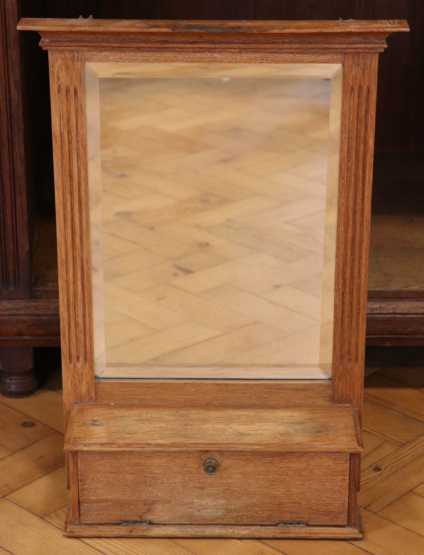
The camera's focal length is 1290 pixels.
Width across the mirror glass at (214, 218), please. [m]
~0.32 m

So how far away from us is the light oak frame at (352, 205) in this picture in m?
~1.66 m

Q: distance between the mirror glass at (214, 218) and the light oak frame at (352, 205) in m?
~0.19 m

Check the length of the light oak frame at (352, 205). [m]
~0.65 m

